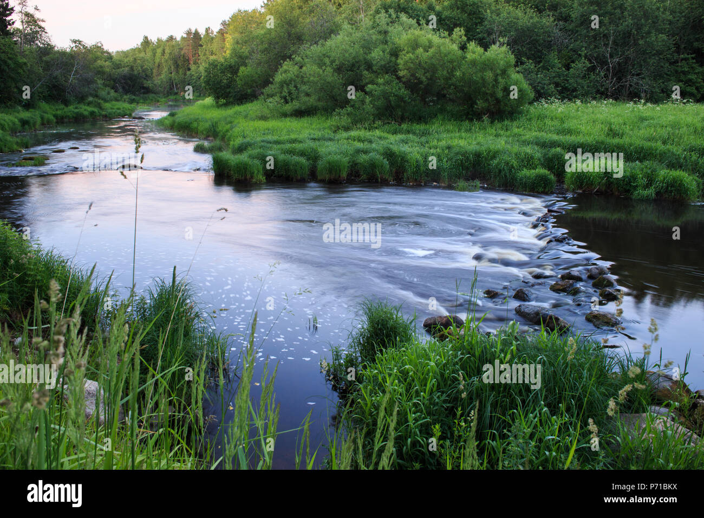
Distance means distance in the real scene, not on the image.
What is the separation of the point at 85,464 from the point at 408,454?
9.14ft

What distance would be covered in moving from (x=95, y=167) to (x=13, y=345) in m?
18.6

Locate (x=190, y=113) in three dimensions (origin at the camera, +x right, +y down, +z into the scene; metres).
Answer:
(-14.54, -13.12, 44.44)

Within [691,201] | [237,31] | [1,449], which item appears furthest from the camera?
[237,31]

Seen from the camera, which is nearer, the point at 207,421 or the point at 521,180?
the point at 207,421

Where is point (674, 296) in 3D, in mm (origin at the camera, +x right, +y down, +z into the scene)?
(6053, 706, 9242)

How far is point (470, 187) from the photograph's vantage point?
62.2 ft

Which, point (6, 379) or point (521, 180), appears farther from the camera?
point (521, 180)

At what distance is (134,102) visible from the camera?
75500 millimetres

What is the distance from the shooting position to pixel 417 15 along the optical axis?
36844 millimetres

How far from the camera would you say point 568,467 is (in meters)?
3.42

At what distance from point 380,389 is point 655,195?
16.4 metres

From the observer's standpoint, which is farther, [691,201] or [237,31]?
[237,31]

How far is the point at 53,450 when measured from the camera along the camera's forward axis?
2049 millimetres

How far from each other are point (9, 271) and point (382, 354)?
4994mm

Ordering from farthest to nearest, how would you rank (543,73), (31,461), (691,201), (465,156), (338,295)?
(543,73)
(465,156)
(691,201)
(338,295)
(31,461)

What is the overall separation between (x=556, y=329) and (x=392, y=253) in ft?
21.6

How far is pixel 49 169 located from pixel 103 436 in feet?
70.2

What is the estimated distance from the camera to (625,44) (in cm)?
3538

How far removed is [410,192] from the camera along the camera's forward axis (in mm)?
18656

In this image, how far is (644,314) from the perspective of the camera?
8273mm

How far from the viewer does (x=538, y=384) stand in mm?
4477
